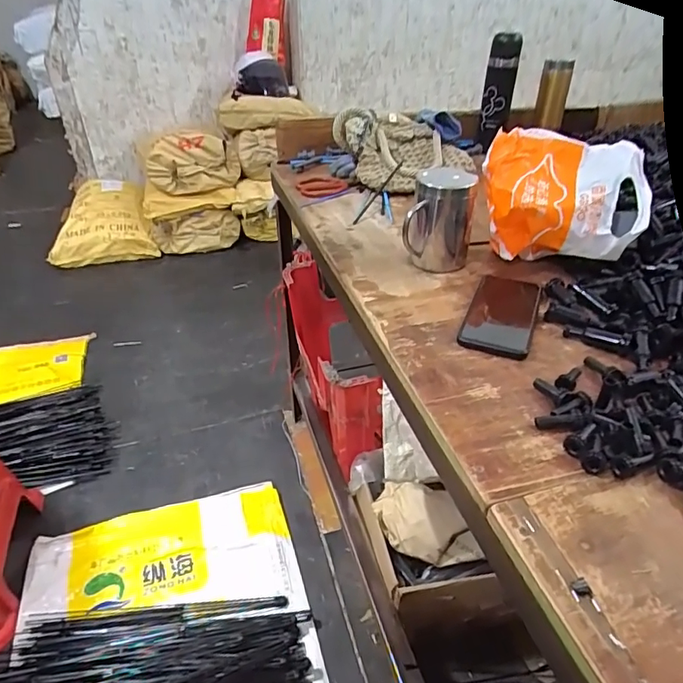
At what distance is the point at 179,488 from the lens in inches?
48.96

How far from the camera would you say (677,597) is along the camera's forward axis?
12.44 inches

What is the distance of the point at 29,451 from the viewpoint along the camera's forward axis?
1.250m

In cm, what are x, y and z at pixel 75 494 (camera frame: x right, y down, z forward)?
(-66.9, 38.3, 123.5)

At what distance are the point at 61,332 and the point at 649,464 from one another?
199.4cm

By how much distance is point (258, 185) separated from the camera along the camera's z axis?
2127 millimetres

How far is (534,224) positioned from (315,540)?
86.4 cm

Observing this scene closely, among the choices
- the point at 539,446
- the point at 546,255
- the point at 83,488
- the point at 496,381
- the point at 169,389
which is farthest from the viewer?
the point at 169,389

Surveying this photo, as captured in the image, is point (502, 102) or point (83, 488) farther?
point (83, 488)

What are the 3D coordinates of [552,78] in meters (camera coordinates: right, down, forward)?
(0.443, -0.554, 1.035)

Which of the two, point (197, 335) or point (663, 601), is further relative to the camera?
point (197, 335)

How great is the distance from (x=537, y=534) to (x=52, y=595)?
3.521ft

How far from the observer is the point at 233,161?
6.680 ft

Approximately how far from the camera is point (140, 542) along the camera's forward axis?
109.7 centimetres

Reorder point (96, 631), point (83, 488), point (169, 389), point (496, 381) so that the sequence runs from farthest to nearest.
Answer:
1. point (169, 389)
2. point (83, 488)
3. point (96, 631)
4. point (496, 381)

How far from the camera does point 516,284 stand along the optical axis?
26.61 inches

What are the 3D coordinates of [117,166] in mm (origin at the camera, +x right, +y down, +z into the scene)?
(-1117, -876, 2458)

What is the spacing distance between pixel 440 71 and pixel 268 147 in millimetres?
979

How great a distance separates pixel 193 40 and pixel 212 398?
4.903 feet

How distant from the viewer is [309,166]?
1.017 metres

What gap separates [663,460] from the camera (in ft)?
1.285

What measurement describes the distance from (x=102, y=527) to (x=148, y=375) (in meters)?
0.594

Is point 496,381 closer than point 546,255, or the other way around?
point 496,381
